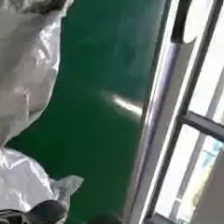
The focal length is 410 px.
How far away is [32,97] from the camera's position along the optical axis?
1.798 ft

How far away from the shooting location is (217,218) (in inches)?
176.53

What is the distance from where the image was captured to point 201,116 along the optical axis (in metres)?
4.389

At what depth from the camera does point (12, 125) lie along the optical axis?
53.9 cm

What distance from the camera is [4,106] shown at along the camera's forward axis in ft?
1.704

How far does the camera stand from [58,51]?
0.588 metres

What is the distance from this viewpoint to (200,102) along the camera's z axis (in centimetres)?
433.6

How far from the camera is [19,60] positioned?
0.507m
